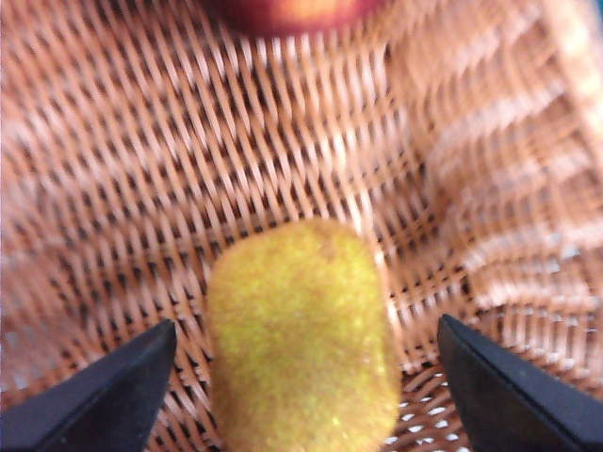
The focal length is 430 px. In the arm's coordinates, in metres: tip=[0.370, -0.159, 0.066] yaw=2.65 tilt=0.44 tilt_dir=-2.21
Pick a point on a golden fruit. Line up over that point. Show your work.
Golden fruit: at (301, 339)
Spot straight below the gripper: (311, 329)
Offset right in the picture ≈ -0.004 m
Offset up in the picture ≈ 0.000 m
Picture right, in the arm's axes = (cos(yaw), sin(yaw)) = (cos(2.65), sin(2.65)) = (-0.882, 0.472)
Picture up, in the arm's axes = (-sin(yaw), cos(yaw)) = (-0.472, -0.882)
Move = offset right × picture right + offset up × picture up = -0.004 × (-0.882, 0.472) + 0.000 × (-0.472, -0.882) = (0.004, -0.002) m
Goal = tip + move = (0.370, -0.159) + (0.004, -0.002) = (0.374, -0.161) m
Distance to move = √(0.004² + (-0.002)²) = 0.004 m
Already lined up (within 0.02 m)? 0.004 < 0.02, so yes
